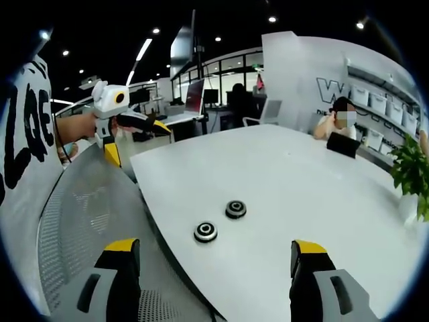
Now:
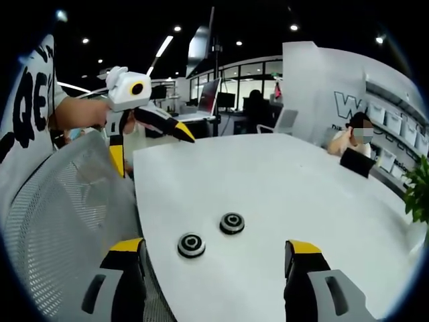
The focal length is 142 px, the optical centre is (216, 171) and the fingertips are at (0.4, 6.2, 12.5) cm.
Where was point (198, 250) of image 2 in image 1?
[212, 234]
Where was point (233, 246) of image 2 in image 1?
[239, 229]
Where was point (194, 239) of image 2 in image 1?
[207, 226]
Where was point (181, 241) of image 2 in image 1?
[197, 229]
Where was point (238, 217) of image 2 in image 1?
[240, 203]
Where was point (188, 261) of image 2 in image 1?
[204, 245]
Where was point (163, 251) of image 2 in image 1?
[181, 241]
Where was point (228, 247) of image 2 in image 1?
[235, 229]
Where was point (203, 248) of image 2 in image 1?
[216, 233]
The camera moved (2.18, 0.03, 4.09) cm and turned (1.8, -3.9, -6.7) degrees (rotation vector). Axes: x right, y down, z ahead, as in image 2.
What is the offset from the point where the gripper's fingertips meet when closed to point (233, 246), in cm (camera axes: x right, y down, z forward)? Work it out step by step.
Match in image 1: (239, 229)
Lens distortion: small
Without the rotation = (239, 229) rotated by (-1.8, 3.9, 6.7) degrees = (242, 238)
Disparity in x = 242 - 233 = 9 px, too small to triangulate
Depth by eye: about 21.2 cm
Right of the camera: about 2.9 cm
Down from the camera: about 12.5 cm
From the fingertips = (right, down, depth) - fingertips = (2.9, 12.5, 21.2) - (0.4, 6.2, 12.5) = (2.5, 6.3, 8.7) cm
Is that point where the fingertips would close? no
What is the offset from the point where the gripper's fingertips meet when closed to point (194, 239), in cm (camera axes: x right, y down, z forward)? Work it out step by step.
Match in image 1: (207, 226)
Lens distortion: too large to triangulate
Depth by eye: about 19.9 cm
Right of the camera: about -3.4 cm
Down from the camera: about 10.5 cm
From the fingertips = (right, down, depth) - fingertips = (-3.4, 10.5, 19.9) - (0.4, 6.2, 12.5) = (-3.8, 4.3, 7.4) cm
Is that point where the fingertips would close? no
